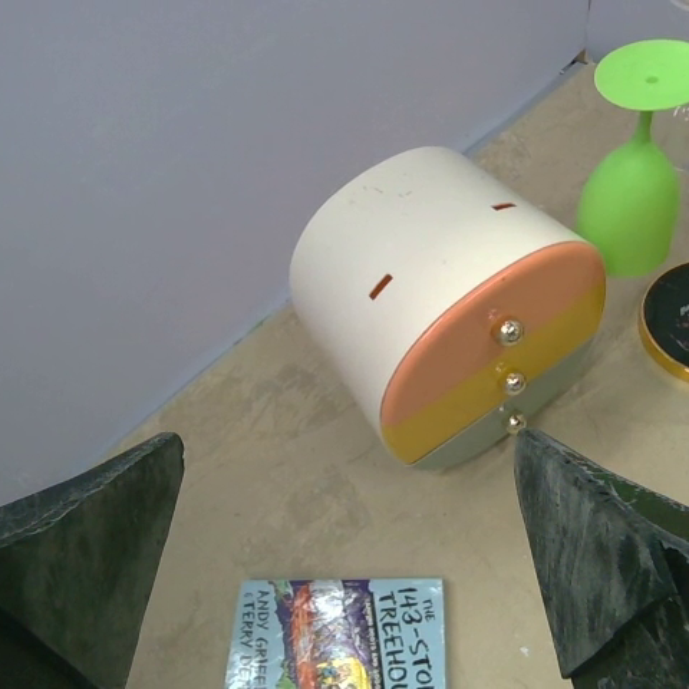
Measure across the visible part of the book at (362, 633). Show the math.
Real size ≈ 19.6 cm
Opposite edges: (233, 633), (444, 633)
Apparent size = 444 − 233 = 211 px
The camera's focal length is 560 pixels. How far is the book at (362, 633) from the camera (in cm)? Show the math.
Distance = focal length × real size ÷ apparent size = 560 × 19.6 ÷ 211 = 52.0 cm
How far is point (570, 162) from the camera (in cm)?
76.7
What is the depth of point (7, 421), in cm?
58.8
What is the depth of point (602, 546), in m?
0.093
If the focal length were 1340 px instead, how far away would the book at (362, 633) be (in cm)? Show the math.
Distance = focal length × real size ÷ apparent size = 1340 × 19.6 ÷ 211 = 124.5 cm
